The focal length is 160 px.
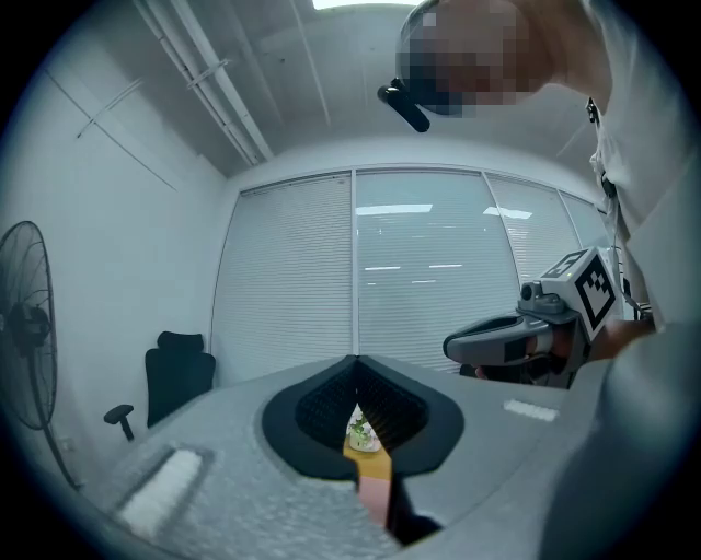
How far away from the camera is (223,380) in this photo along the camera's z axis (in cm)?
88.9

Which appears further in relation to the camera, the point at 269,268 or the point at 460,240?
the point at 269,268

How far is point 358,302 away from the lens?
0.922 metres

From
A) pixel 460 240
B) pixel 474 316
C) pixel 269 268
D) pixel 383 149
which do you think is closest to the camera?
pixel 474 316

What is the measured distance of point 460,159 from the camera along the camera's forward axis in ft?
3.554

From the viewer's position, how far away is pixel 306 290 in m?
0.979

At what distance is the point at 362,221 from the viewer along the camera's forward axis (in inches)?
41.05

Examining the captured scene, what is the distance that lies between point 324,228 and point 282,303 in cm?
56.4

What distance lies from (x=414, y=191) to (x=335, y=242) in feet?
2.190

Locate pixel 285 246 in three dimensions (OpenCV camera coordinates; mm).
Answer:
(-460, -212, 1072)

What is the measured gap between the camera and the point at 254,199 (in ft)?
4.037

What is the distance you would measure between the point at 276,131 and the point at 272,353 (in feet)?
7.674

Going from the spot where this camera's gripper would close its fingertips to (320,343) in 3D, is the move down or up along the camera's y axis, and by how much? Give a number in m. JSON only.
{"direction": "down", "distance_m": 0.327}

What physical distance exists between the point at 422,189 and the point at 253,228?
1.299 meters

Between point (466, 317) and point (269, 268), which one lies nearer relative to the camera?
point (466, 317)

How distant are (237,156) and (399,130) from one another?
5.901 feet

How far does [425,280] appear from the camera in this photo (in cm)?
90.4

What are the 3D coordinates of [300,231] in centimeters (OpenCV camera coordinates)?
(-35.9, -32.0, 108.8)

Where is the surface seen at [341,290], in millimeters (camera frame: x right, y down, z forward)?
(-67, 75, 953)

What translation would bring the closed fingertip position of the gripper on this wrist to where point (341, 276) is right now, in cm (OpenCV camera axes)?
(-7.6, -6.1, 86.4)

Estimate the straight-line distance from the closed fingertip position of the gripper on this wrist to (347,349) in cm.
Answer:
83.4

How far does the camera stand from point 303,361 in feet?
2.878

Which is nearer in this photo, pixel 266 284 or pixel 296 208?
pixel 266 284

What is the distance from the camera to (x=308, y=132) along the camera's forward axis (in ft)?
4.536

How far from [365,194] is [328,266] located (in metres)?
0.585

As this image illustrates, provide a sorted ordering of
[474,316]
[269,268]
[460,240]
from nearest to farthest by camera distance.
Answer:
[474,316], [460,240], [269,268]

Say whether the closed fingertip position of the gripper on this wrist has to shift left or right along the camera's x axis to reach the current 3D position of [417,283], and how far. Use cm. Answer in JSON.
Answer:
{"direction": "right", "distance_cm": 36.3}
